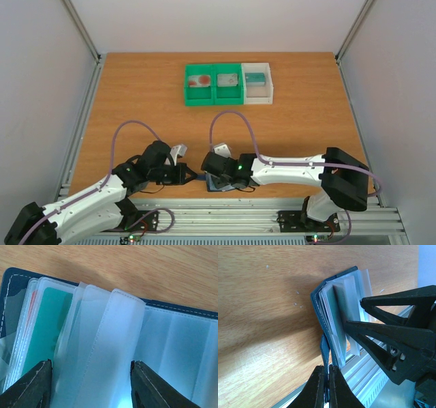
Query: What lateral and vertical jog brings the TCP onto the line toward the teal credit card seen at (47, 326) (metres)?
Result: It needs 0.023 m to the left and 0.020 m up.
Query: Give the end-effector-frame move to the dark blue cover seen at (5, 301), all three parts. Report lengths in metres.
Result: The move is 0.045 m to the left, 0.033 m up and 0.016 m forward.
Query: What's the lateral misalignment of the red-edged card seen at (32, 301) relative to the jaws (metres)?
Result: From here, 0.032 m to the left.
